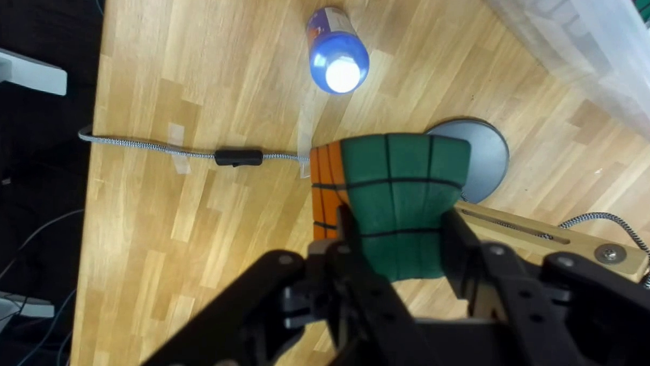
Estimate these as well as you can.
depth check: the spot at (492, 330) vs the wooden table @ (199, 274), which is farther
the wooden table @ (199, 274)

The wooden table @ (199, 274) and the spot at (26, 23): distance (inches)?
37.1 inches

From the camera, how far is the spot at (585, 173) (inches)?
23.0 inches

